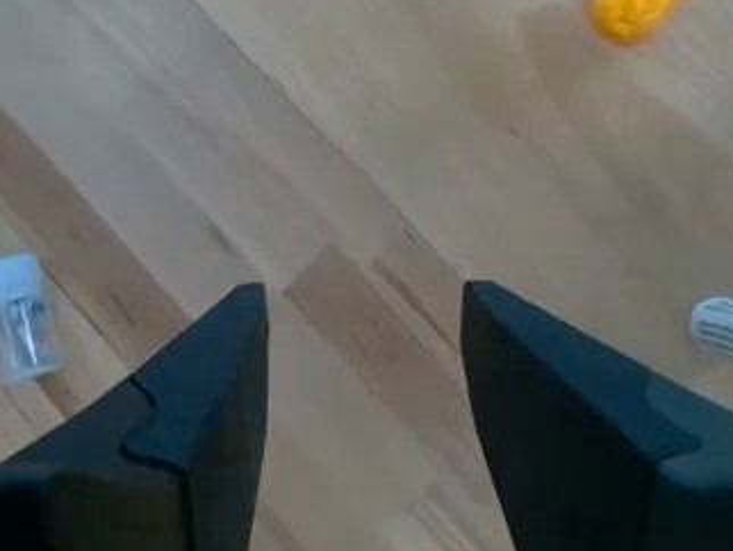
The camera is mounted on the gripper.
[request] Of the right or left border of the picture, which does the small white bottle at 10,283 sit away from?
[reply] Right.
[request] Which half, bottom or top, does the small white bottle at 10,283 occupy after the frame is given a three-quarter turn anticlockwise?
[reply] Top.
